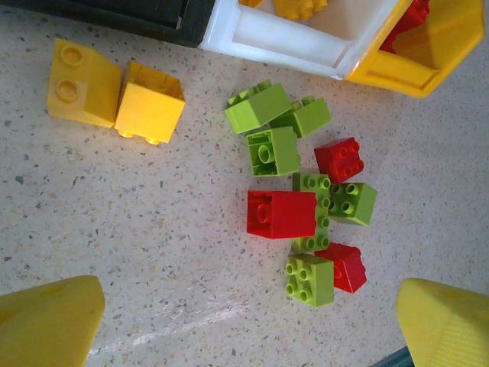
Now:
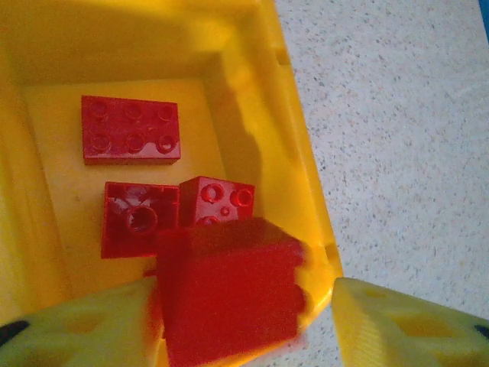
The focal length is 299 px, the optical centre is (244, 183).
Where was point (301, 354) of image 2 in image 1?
[406, 135]
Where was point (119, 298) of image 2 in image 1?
on the gripper
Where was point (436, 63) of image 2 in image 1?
out of view
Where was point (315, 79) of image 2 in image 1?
out of view
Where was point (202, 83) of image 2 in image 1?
out of view
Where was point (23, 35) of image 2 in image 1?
out of view
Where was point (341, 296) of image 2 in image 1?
on the gripper
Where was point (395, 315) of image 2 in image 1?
on the gripper
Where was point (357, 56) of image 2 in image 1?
out of view
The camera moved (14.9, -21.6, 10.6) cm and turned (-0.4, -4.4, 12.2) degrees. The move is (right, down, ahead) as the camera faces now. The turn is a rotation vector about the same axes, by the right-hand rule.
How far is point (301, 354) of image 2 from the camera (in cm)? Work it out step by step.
In image 1: (406, 135)
Lens distortion: small
Corrected for the turn = (406, 135) rotated by (0.4, 4.4, -12.2) degrees = (422, 93)
Disparity in y = 93 - 354 = -261 px
Pixels from centre = 93 - 183 = -90 px
Depth = (focal length × move down - pixels from centre × move ahead) / disparity = (299 × (-21.6) - (-90) × 10.6) / (-261) = (-6458.4 - (-954)) / (-261) = -5504.4 / (-261) = 21.1 cm
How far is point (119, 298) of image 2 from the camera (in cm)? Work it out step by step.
In image 1: it moves with the camera, so can't triangulate
Depth by eye ≈ 7.4 cm
